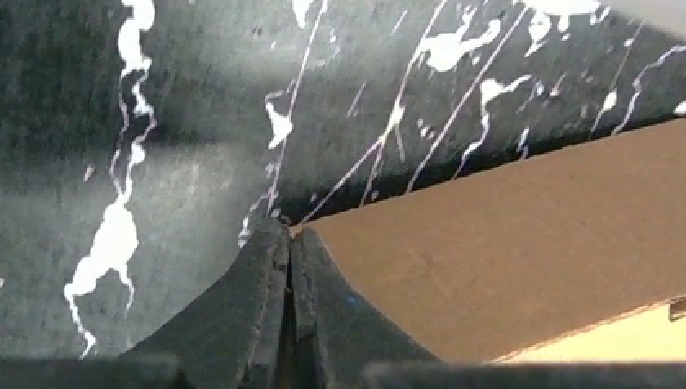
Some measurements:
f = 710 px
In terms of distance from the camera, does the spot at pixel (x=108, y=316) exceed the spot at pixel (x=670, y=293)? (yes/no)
Yes
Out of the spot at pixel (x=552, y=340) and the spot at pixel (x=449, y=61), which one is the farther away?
The spot at pixel (x=449, y=61)
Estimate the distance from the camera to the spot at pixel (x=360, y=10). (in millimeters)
167 mm
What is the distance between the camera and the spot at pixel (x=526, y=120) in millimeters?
198 mm
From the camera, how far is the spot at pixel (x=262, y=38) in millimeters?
163 mm
